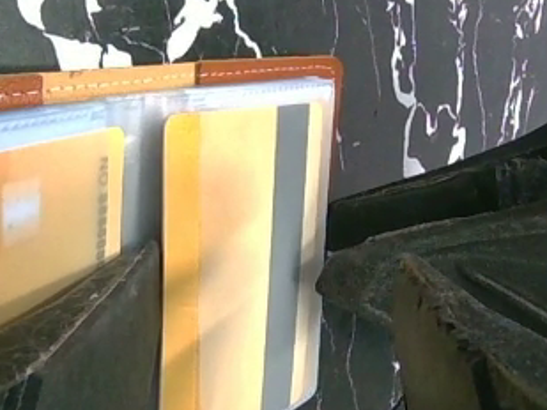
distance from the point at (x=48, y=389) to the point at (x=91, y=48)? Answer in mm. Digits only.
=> 69
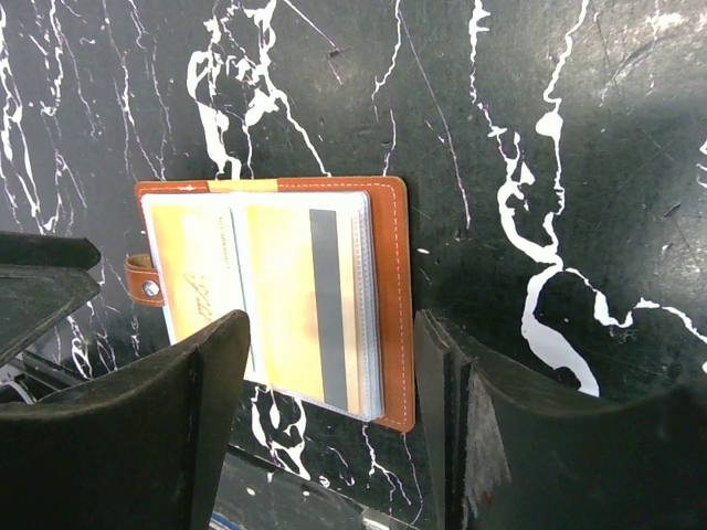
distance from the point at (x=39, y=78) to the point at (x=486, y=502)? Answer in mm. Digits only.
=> 323
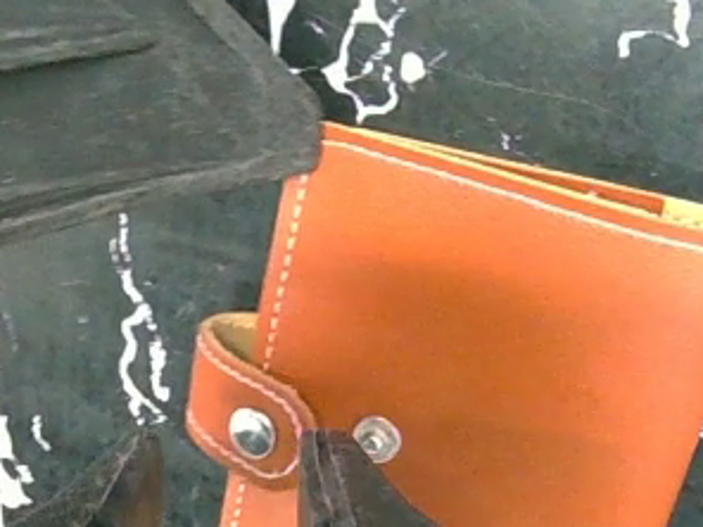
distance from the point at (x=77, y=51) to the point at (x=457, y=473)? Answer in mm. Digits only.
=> 91
